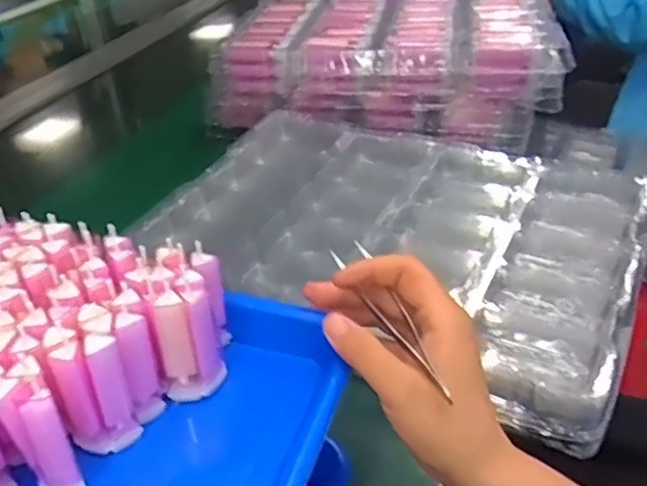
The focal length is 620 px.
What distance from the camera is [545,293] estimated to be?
498 mm

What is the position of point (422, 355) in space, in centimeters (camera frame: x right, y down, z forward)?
(4.9, 5.6, 31.1)

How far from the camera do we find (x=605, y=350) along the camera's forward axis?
0.422m

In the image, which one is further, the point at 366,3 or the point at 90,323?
the point at 366,3

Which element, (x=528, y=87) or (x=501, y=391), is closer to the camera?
(x=501, y=391)

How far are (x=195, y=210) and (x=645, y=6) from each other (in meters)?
1.007

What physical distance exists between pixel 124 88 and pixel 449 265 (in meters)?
1.698

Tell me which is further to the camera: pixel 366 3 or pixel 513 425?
pixel 366 3

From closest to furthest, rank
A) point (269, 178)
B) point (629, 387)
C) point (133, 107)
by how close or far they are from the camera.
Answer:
point (269, 178) → point (629, 387) → point (133, 107)

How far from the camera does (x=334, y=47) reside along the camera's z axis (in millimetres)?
745

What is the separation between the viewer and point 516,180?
63.7 centimetres

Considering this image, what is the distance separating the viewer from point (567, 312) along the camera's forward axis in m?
0.480

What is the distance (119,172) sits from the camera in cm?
158.4

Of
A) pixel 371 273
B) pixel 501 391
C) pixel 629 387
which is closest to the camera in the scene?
pixel 371 273

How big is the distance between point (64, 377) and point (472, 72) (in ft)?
1.873

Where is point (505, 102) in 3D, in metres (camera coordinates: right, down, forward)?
(0.207, -0.160, 0.712)

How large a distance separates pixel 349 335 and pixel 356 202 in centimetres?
29.8

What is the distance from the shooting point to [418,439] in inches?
12.02

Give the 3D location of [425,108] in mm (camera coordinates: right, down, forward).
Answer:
(119, -159, 734)

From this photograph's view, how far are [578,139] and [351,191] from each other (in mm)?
687

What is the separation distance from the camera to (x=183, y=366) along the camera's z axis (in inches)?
13.32

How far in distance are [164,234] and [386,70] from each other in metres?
0.326

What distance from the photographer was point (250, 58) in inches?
29.57
